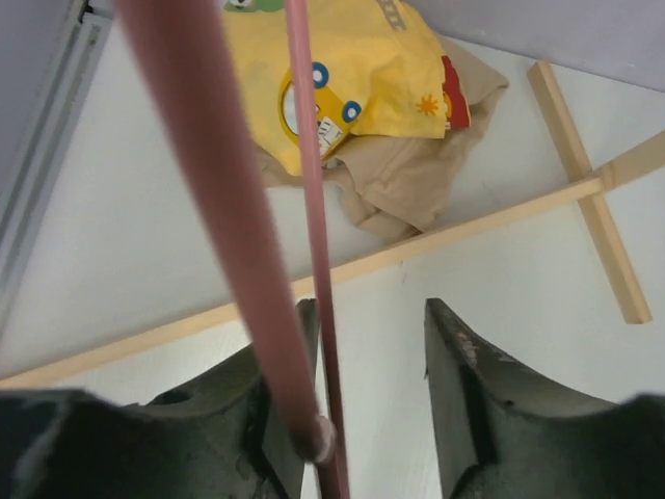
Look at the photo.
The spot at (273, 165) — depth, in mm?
Looks like 419 millimetres.
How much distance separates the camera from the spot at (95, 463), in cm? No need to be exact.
Maybe 4 centimetres.
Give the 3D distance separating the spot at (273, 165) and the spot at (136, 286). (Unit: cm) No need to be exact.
Straight line: 16 centimetres.
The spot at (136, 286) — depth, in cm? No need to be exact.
About 42 centimetres from the camera.
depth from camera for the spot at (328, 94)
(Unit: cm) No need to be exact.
Roughly 35 centimetres.
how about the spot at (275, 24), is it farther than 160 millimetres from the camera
Yes.
